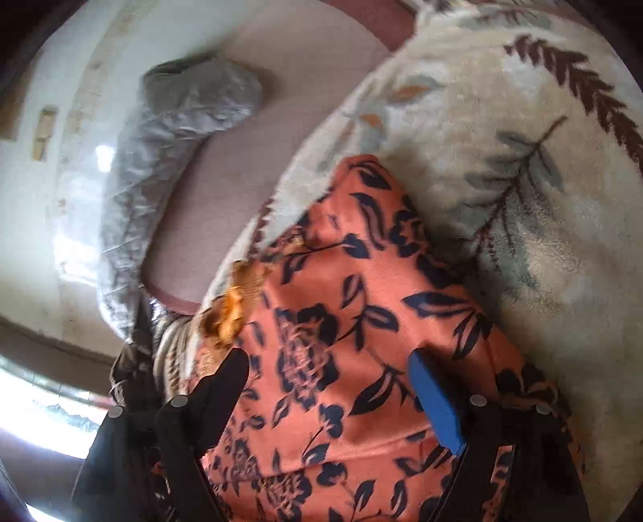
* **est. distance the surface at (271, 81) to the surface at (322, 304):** 30.4 cm.
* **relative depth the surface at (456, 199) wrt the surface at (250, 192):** -23.7 cm.
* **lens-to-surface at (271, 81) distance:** 24.3 cm.
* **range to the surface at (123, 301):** 38.9 cm.
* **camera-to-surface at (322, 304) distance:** 16.0 cm.
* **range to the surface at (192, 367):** 39.3 cm.
